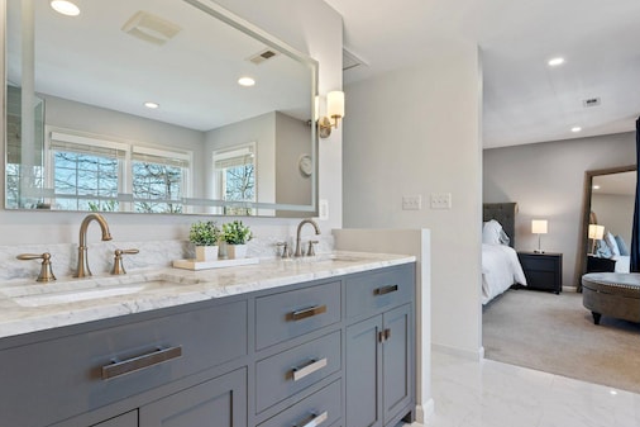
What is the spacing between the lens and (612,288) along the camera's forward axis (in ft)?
12.2

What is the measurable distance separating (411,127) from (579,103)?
2.51 m

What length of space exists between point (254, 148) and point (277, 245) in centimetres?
52

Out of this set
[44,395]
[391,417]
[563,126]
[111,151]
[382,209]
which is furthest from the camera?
[563,126]

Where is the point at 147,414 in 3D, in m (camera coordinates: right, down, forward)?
(-0.40, 0.47, 0.81)

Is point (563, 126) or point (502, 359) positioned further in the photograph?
point (563, 126)

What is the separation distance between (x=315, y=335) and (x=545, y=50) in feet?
10.2

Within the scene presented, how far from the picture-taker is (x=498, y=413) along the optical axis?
211 cm

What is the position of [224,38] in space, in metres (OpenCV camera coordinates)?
(-0.46, -0.83, 1.71)

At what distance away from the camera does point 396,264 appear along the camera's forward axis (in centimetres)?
181

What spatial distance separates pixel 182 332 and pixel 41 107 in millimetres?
876

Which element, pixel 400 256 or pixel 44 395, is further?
pixel 400 256

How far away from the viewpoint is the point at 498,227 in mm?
6186

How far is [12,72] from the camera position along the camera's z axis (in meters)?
1.06

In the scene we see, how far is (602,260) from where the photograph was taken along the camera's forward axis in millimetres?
5525

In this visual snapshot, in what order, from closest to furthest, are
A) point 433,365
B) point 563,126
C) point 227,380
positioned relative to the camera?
point 227,380 → point 433,365 → point 563,126

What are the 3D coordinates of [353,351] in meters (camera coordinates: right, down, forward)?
(0.14, 0.58, 1.51)

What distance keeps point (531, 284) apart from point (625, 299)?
2210 mm

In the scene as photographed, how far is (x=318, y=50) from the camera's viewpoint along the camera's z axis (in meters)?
2.35

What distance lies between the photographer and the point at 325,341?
1356 mm

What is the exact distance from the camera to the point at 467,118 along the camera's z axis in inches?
119

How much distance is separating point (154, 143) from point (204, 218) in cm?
37

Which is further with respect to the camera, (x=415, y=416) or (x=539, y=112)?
(x=539, y=112)
